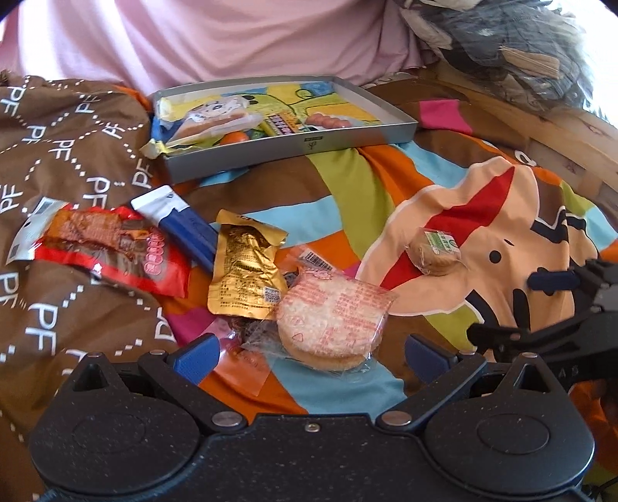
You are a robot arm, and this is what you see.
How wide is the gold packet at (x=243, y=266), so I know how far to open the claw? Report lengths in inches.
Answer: 2.0
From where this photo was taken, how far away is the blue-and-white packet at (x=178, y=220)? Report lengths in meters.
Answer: 0.224
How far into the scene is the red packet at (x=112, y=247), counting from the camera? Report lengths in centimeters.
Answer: 18.0
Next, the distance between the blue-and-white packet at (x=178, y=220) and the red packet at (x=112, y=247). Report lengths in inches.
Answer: 2.5
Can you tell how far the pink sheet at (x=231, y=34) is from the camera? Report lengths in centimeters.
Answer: 37.6
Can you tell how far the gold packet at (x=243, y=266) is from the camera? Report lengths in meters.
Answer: 0.215
